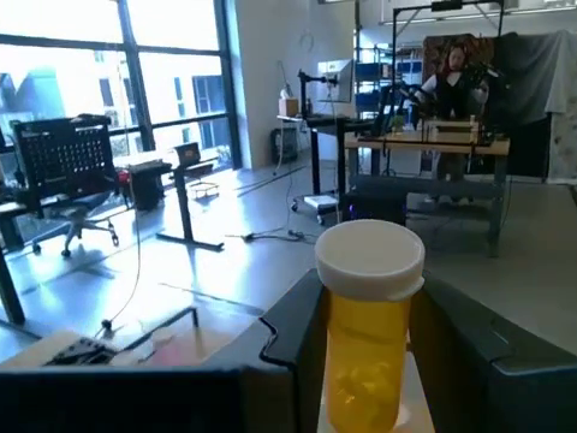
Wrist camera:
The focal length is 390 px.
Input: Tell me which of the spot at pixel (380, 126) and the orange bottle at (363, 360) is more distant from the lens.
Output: the spot at pixel (380, 126)
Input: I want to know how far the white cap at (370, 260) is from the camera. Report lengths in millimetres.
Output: about 88 mm
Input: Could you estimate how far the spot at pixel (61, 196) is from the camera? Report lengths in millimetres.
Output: about 2193 mm
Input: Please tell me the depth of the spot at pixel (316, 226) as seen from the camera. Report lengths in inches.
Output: about 139.0 in
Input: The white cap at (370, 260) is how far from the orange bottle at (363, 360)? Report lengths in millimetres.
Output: about 24 mm
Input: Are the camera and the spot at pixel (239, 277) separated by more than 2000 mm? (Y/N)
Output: Y
